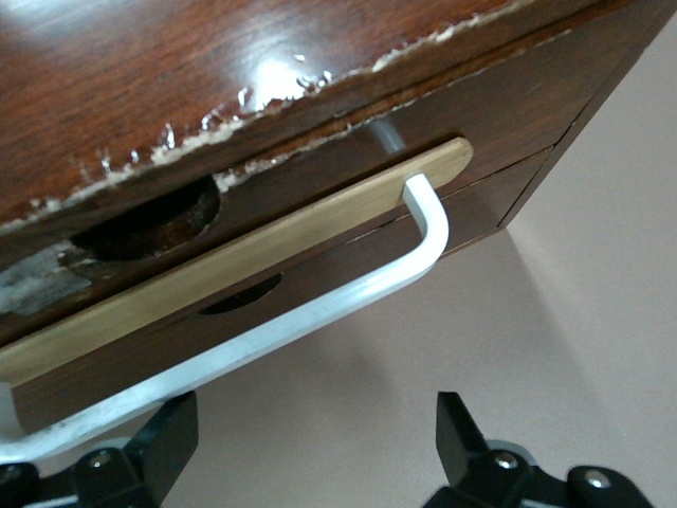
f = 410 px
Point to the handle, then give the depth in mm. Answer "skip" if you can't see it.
column 317, row 311, 131 millimetres

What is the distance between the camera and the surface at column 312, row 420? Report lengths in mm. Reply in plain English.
The scene depth at the surface at column 312, row 420 is 265 millimetres.

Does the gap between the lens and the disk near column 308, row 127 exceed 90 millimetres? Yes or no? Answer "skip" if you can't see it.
skip

